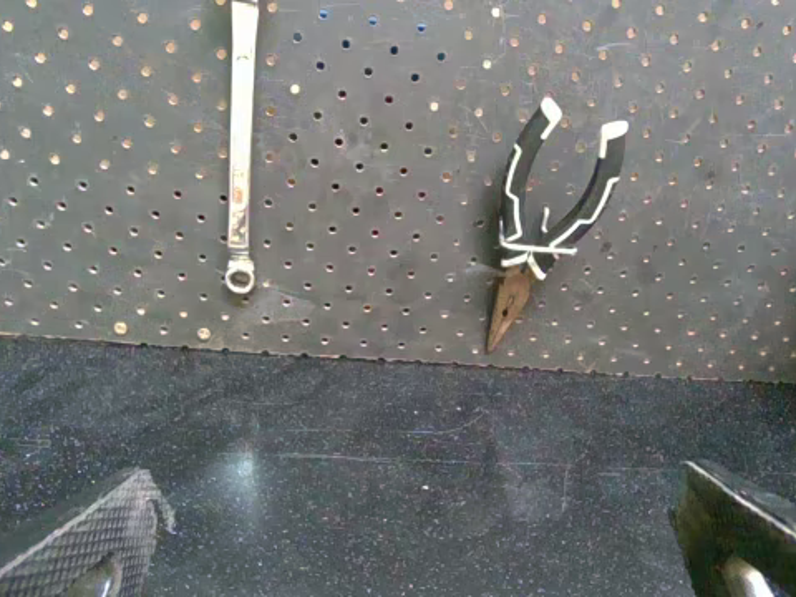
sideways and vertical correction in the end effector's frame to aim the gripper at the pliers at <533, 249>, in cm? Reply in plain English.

In the gripper frame, pointing the fingers straight at the pliers at <533, 249> calls for a shift of 6.0 centimeters to the right and 3.6 centimeters down.

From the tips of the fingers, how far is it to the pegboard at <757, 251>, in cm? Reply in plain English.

The straight-line distance between the gripper tips and the pegboard at <757, 251> is 36.0 centimeters.

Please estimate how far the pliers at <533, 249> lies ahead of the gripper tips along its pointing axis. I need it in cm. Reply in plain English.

The forward distance from the fingertips along the tool axis to the pliers at <533, 249> is 21.8 centimeters.

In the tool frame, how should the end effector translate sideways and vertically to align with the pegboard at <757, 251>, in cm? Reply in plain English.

To center the pegboard at <757, 251> on the tool axis, the gripper moves 22.1 centimeters to the right and 5.7 centimeters down.

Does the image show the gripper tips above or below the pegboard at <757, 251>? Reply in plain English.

In the image, the gripper tips are below the pegboard at <757, 251>.

